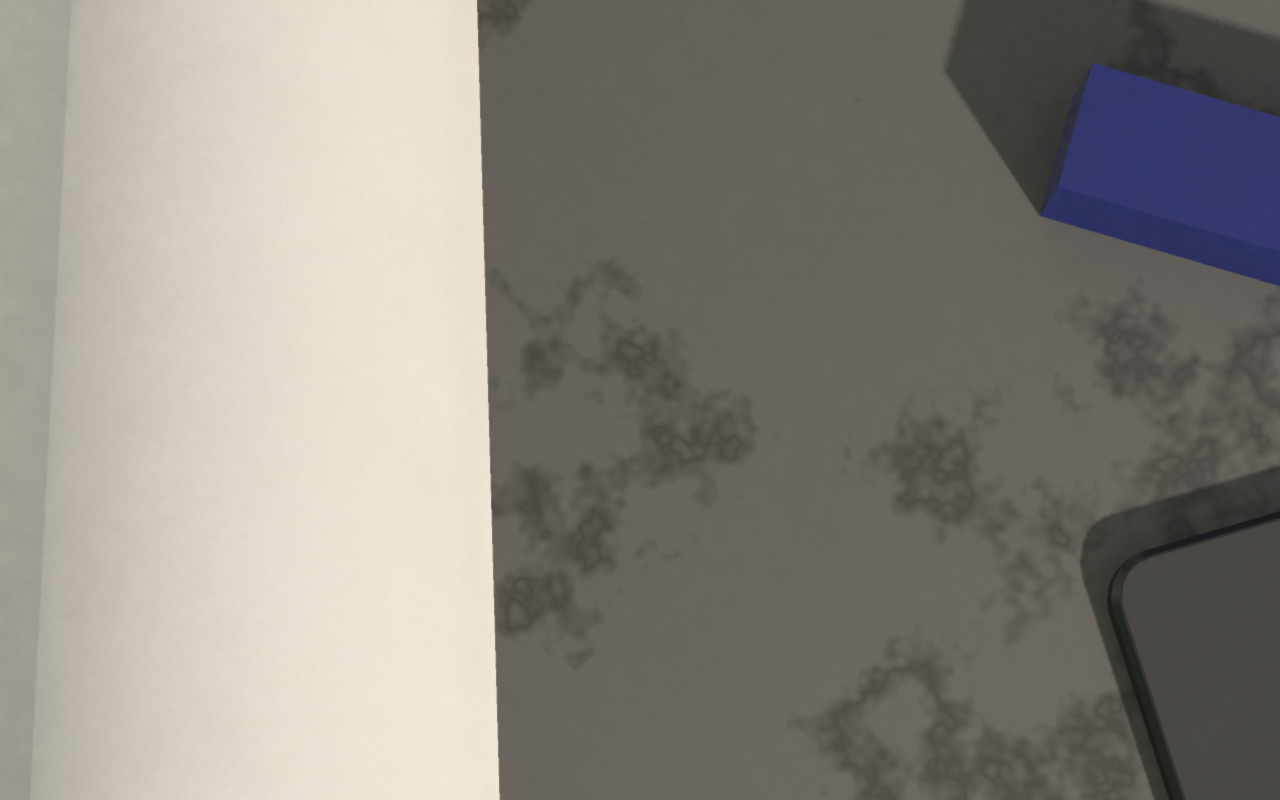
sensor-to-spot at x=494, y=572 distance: 59 centimetres.
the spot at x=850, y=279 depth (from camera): 60 centimetres.
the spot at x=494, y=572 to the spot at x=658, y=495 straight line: 4 centimetres.
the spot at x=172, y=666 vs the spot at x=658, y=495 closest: The spot at x=172, y=666.
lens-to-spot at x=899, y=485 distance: 60 centimetres.
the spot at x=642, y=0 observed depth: 62 centimetres.
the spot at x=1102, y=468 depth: 60 centimetres.
